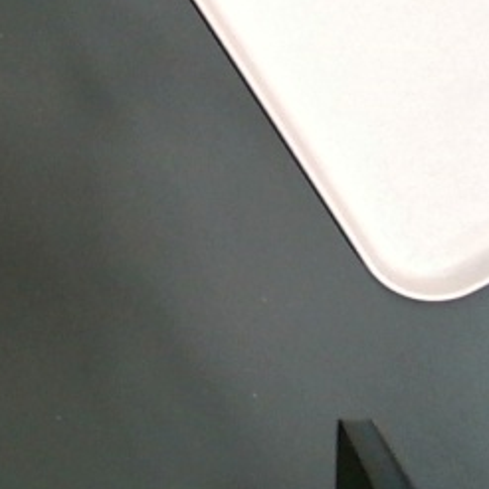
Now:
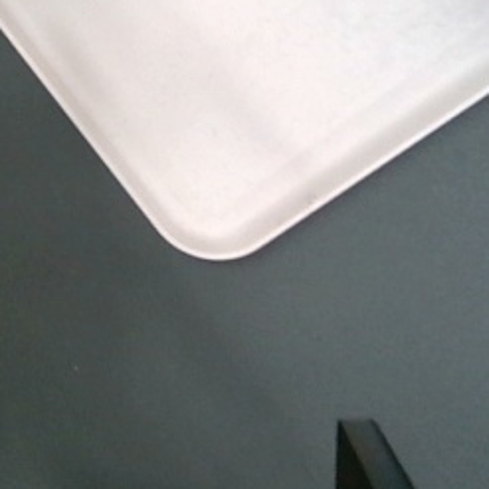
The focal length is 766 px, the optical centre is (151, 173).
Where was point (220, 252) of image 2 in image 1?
[428, 292]
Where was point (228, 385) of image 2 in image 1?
[414, 426]
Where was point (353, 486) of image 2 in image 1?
on the gripper
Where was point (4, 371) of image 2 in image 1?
[180, 394]
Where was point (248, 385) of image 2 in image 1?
[435, 427]
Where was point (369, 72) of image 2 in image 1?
out of view
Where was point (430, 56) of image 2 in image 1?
out of view
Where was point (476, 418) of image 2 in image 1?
out of view
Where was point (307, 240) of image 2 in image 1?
out of view
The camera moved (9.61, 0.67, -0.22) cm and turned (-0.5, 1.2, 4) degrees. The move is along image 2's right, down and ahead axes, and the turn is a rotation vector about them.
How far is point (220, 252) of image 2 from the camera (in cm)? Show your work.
In image 1: (428, 292)
Lens distortion: small
Without the rotation = (428, 292) rotated by (0.5, -1.2, -4) degrees = (417, 265)
Shift in x = 417 - 220 = 197 px
Pixels from centre = 417 - 151 = 266 px
Depth = (focal length · move right - pixels from centre · move ahead) / shift = (766 · 9.61 - 266 · (-0.22)) / 197 = (7361.26 - (-58.52)) / 197 = 7419.78 / 197 = 37.7 cm
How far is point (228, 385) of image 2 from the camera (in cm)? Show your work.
In image 1: (414, 426)
Lens distortion: small
Without the rotation = (414, 426) rotated by (0.5, -1.2, -4) degrees = (412, 399)
Shift in x = 412 - 228 = 184 px
Pixels from centre = 412 - 151 = 261 px
Depth = (focal length · move right - pixels from centre · move ahead) / shift = (766 · 9.61 - 261 · (-0.22)) / 184 = (7361.26 - (-57.42)) / 184 = 7418.68 / 184 = 40.3 cm
